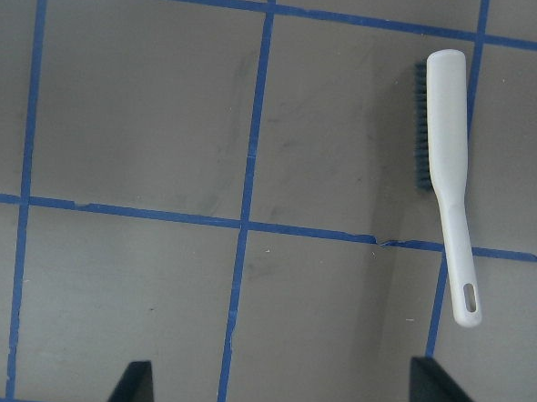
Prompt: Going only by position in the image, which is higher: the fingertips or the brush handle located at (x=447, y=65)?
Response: the brush handle located at (x=447, y=65)

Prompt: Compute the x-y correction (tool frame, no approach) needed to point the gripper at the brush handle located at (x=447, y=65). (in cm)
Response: 18.5 cm to the right, 18.3 cm up

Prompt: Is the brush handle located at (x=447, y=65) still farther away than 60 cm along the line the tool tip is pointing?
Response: no

